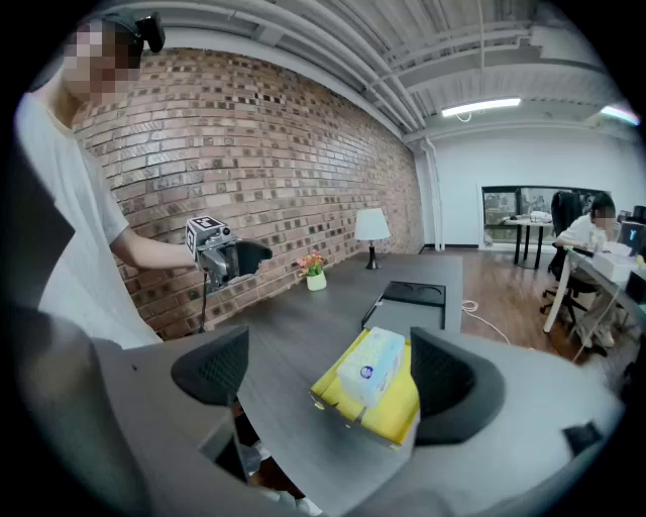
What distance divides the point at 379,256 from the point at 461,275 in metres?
0.61

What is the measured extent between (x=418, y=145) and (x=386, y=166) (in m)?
1.99

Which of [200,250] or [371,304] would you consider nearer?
[200,250]

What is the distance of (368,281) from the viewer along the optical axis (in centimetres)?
78.1

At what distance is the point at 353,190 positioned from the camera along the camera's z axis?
1283 mm

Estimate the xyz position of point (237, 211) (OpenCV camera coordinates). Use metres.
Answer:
(-0.421, -0.218, 0.659)

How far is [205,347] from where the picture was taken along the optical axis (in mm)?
50

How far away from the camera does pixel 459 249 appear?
2.66m

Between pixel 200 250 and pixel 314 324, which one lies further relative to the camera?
pixel 314 324

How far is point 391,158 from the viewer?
189.9 centimetres

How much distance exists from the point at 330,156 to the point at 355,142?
1.591ft

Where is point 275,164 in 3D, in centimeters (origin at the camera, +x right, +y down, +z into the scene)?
(-28.5, -52.9, 76.7)

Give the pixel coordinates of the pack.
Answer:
[371, 369]

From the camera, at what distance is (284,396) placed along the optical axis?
270 millimetres

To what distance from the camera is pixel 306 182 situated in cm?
92.8

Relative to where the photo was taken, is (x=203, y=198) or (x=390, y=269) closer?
(x=203, y=198)

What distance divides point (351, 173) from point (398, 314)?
1254 millimetres

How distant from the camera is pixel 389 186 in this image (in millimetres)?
1811
